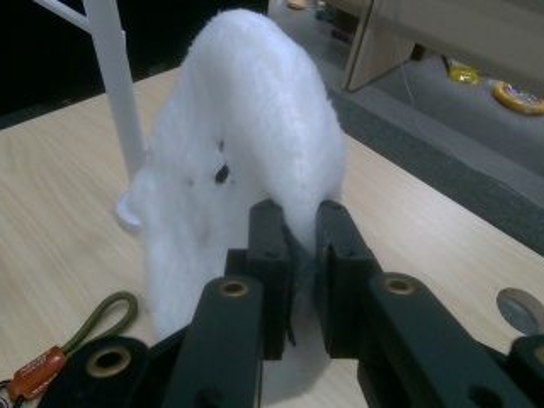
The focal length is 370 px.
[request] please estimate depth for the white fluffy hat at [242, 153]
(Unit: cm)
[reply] Maybe 11.2 centimeters.
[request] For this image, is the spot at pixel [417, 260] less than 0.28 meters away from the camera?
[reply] no
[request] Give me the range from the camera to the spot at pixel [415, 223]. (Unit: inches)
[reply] It's roughly 16.2 inches from the lens.
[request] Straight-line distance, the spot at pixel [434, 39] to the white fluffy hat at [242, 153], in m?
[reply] Estimated: 1.686 meters.
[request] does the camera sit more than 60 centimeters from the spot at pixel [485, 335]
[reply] no
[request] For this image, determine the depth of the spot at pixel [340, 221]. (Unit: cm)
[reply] 8.9 centimeters or so.
